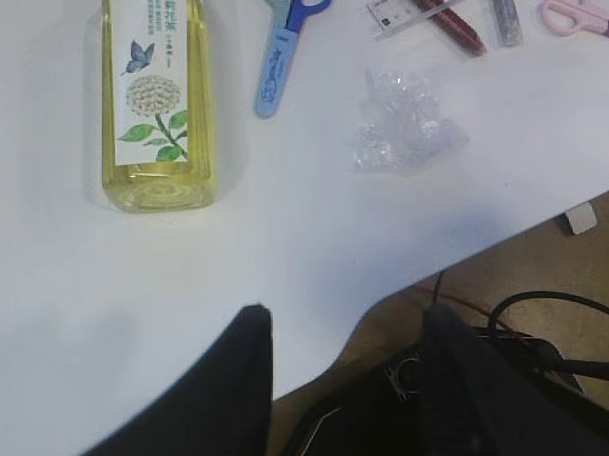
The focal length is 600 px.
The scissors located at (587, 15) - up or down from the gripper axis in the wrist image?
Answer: Up
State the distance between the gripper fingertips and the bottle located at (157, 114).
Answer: 24.3 centimeters
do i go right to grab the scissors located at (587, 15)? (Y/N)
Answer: Y
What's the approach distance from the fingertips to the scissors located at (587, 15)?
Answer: 39.2 centimeters
